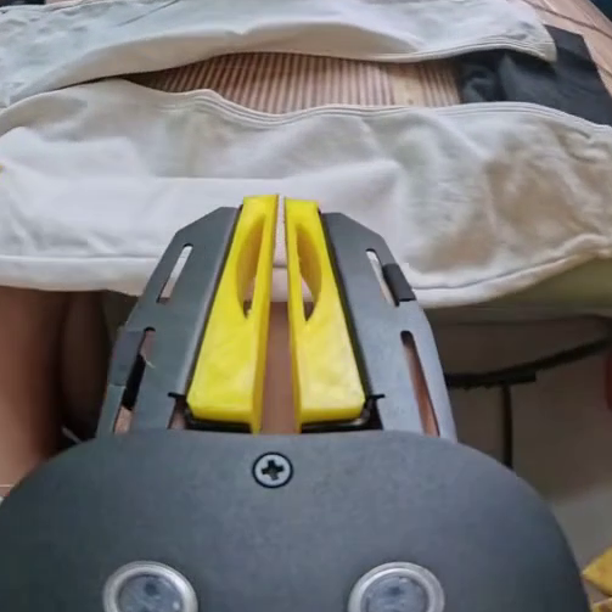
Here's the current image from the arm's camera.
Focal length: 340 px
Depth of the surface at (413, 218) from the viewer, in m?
About 0.342m.
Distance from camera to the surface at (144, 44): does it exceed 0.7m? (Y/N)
N.
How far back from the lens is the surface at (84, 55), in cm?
About 33.2cm.
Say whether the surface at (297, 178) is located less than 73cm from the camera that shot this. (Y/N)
Y.
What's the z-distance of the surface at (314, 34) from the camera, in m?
About 0.397m.
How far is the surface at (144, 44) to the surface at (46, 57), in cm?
About 18.4cm.
